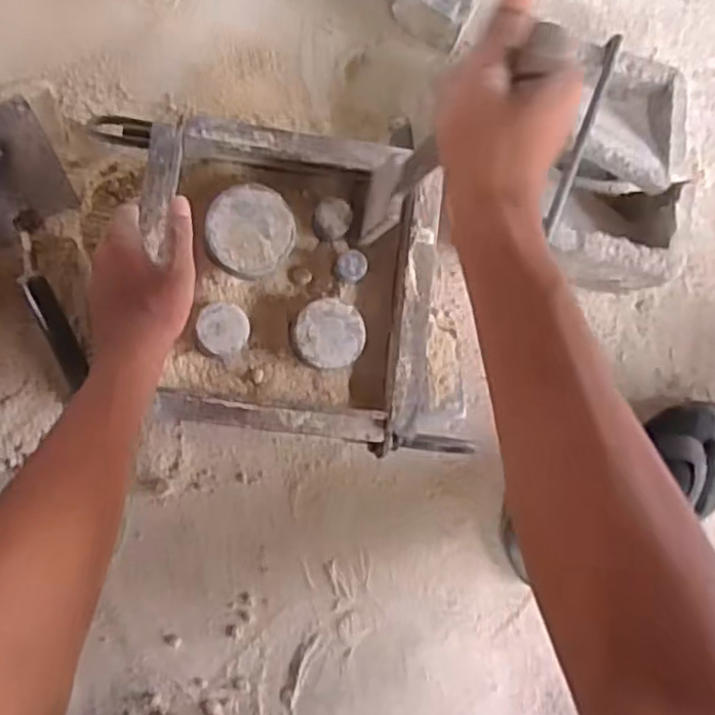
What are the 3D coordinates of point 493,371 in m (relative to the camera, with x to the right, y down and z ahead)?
(0.071, 0.007, 0.379)

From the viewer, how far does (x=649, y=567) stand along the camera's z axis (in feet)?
1.048

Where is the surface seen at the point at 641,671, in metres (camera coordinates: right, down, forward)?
(0.117, 0.131, 0.310)

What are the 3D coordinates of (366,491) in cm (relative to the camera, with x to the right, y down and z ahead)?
(0.7, 13.3, 69.5)

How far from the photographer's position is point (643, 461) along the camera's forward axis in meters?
0.345

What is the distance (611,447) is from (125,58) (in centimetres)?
59.3

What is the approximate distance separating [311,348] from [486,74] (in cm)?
26.6

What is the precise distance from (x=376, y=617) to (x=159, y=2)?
658mm

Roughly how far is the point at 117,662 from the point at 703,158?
0.802 m

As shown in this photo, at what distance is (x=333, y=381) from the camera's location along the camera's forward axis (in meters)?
0.592

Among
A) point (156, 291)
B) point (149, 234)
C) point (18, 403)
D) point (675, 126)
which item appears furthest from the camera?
point (675, 126)

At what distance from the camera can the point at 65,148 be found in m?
0.641

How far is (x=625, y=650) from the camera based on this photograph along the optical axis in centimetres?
31.8

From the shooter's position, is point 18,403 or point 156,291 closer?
point 156,291

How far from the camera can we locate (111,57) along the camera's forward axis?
0.669 m

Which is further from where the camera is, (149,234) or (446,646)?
(446,646)

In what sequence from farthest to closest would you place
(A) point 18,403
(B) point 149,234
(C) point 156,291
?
(A) point 18,403 > (B) point 149,234 > (C) point 156,291

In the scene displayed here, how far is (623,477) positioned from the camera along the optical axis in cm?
33.5

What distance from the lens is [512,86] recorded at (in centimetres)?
36.7

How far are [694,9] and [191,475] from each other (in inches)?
29.64

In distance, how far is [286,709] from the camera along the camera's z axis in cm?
65.9

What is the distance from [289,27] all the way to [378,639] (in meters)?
0.624
